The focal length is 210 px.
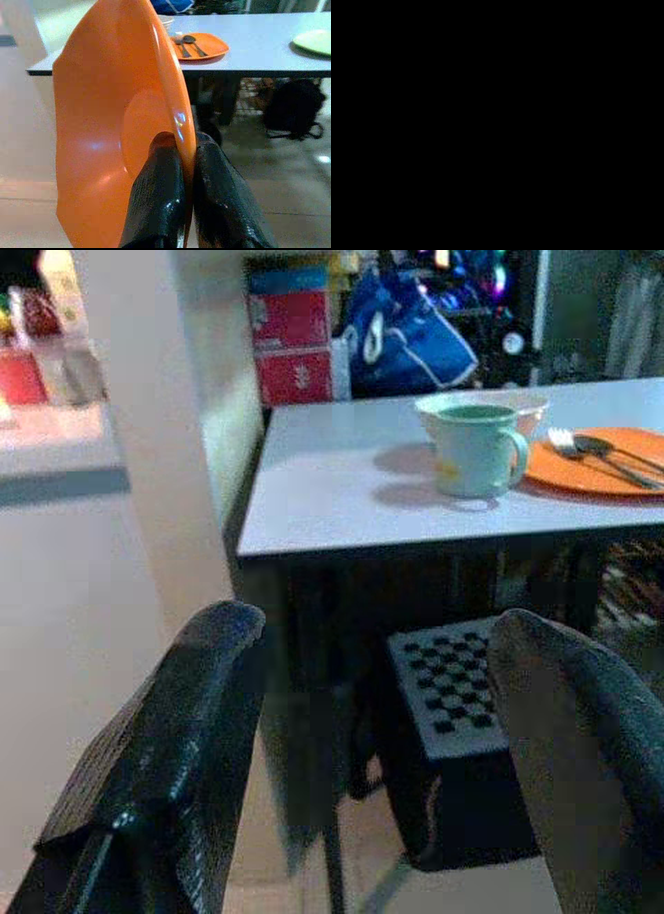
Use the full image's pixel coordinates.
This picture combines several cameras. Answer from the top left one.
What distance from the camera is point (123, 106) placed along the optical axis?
0.584ft

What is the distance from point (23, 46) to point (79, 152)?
656 mm

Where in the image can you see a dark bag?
[293, 108]

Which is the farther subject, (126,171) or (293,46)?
(293,46)

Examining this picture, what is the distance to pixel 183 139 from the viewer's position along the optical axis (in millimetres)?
71

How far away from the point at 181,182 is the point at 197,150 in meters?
0.01

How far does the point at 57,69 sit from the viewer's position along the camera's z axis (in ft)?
0.61

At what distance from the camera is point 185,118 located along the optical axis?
7.1cm

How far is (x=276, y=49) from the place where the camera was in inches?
22.88

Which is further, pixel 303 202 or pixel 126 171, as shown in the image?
pixel 303 202

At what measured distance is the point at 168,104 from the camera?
0.239ft

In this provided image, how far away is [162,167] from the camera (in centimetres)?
6.3

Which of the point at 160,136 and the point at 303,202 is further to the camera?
the point at 303,202

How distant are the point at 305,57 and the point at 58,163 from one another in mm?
596

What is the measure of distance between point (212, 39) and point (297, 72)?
265mm

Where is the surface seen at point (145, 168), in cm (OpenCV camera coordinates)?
(-0.6, 1.5, 6.6)

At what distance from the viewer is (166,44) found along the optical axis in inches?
3.01

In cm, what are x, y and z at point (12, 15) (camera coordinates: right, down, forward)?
(-44.6, -30.6, 60.9)
